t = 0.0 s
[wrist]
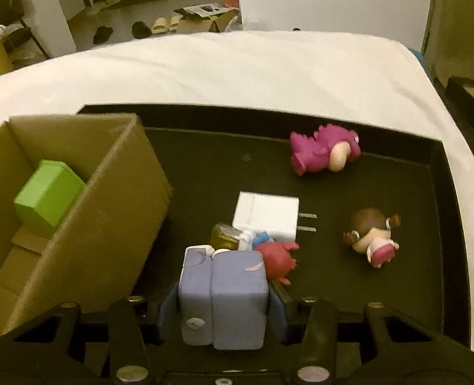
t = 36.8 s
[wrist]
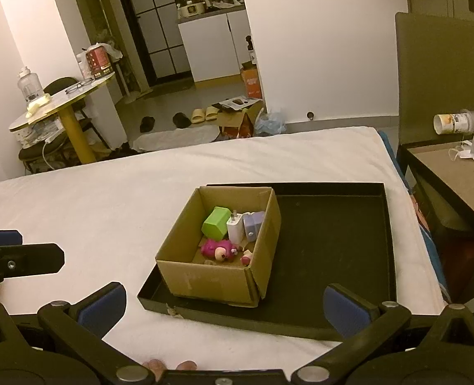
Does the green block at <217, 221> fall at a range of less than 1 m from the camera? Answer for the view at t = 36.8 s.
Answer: yes
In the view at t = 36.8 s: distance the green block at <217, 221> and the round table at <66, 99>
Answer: The vector from the green block at <217, 221> to the round table at <66, 99> has a length of 0.902 m.
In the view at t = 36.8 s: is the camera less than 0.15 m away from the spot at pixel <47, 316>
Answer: yes
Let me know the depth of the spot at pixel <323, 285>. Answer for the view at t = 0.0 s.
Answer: From the lens, the spot at pixel <323, 285> is about 0.204 m away.
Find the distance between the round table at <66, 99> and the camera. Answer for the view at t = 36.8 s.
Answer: The picture puts the round table at <66, 99> at a depth of 1.048 m.
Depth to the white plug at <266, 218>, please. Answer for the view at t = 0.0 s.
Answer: Relative to the camera, the white plug at <266, 218> sits at a depth of 0.222 m.
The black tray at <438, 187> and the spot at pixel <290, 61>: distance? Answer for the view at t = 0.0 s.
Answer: In the real scene, the black tray at <438, 187> and the spot at pixel <290, 61> are separated by 0.269 m, point to point.
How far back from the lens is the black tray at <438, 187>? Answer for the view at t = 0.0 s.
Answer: The distance from the camera to the black tray at <438, 187> is 0.240 m.
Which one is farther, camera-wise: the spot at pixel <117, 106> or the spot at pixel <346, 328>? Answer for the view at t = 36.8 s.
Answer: Comparing how far the spot at pixel <117, 106> and the spot at pixel <346, 328> are from the camera, the farther is the spot at pixel <117, 106>.
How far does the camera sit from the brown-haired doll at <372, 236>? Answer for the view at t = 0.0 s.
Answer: The picture puts the brown-haired doll at <372, 236> at a depth of 0.199 m.
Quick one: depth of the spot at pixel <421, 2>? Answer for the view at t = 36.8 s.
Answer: Looking through the camera, the spot at pixel <421, 2> is about 1.105 m away.
